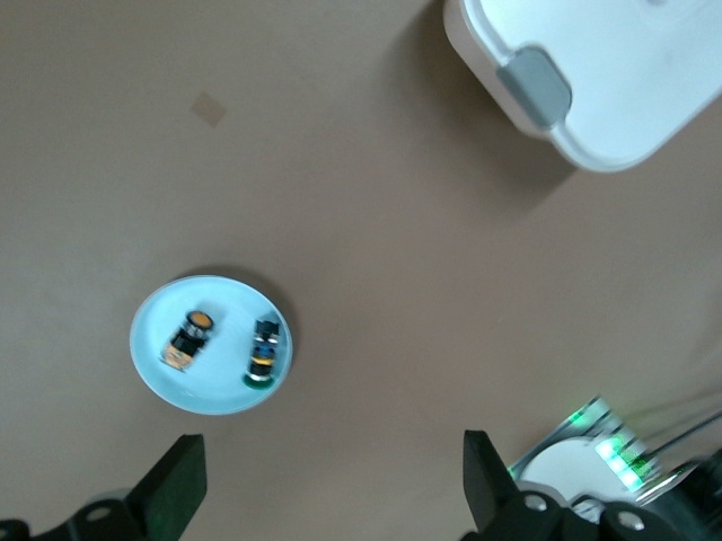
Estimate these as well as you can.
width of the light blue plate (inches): 7.4
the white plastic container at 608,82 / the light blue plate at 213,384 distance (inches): 21.0
